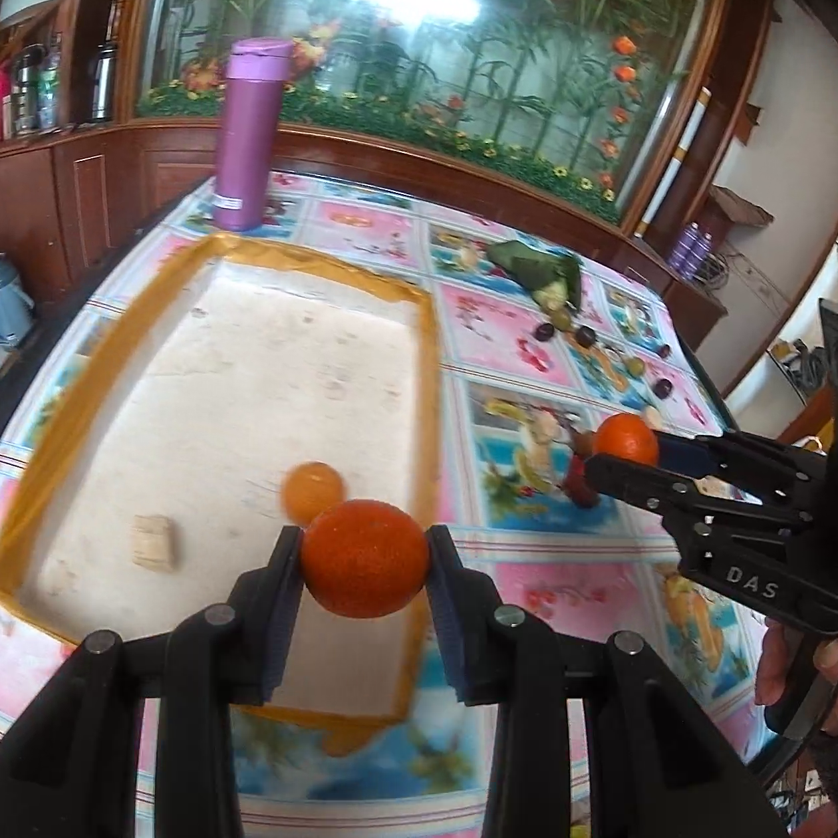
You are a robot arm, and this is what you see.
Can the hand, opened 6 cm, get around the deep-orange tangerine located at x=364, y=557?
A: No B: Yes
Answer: B
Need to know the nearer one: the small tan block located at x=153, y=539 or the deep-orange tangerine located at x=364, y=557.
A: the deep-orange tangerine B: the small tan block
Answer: A
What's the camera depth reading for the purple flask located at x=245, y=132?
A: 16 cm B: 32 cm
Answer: B
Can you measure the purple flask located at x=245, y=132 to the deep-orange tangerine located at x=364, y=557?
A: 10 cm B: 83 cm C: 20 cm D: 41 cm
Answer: D
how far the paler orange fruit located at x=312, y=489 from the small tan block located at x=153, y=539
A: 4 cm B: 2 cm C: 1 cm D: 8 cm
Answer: D
